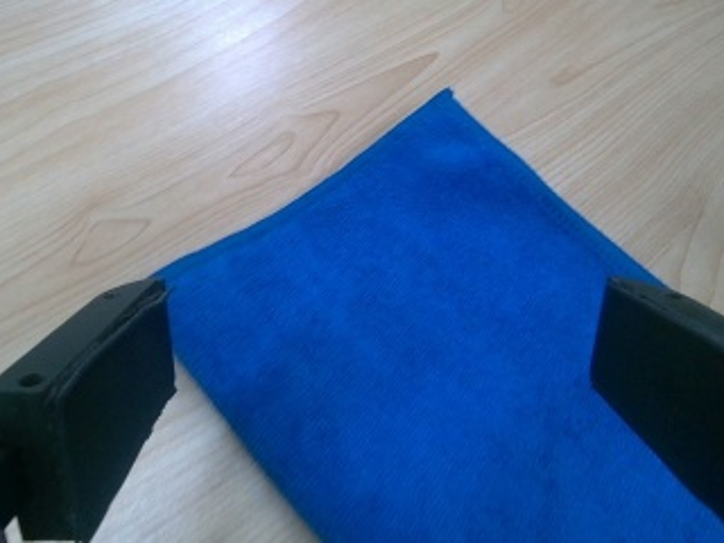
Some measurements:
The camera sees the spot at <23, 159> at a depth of 18.7 cm.
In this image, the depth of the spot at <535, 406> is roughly 16.8 cm.
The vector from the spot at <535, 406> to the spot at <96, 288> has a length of 15.7 cm.
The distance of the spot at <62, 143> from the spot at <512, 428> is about 20.5 cm.
